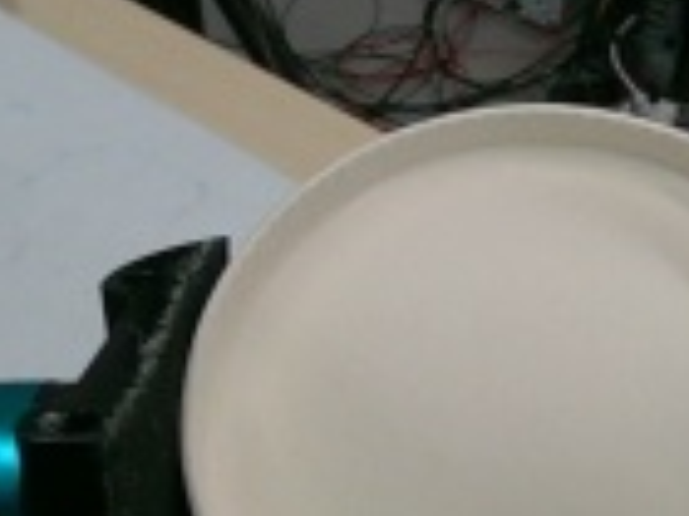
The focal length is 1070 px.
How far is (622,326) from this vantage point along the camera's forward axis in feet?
0.299

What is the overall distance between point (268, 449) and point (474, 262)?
0.025m

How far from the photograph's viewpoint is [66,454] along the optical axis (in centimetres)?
7.7

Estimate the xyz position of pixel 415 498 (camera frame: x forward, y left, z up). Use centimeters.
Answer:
(8.3, -0.6, -1.9)

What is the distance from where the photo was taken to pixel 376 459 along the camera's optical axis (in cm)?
8.6

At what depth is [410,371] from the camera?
0.091m

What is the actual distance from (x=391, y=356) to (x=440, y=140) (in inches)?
0.85

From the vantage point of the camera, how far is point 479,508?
3.23 inches

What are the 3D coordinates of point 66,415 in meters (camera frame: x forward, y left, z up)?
(0.079, 0.020, -0.012)

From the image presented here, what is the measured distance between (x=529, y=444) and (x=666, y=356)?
0.015m

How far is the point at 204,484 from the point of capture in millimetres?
85

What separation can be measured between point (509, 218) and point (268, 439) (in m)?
0.030

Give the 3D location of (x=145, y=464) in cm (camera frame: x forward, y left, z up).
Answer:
(8.3, 1.5, -1.6)

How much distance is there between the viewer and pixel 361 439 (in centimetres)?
8.7

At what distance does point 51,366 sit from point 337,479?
368 millimetres

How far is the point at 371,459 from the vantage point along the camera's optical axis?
8.6cm

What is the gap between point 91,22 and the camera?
63.8cm
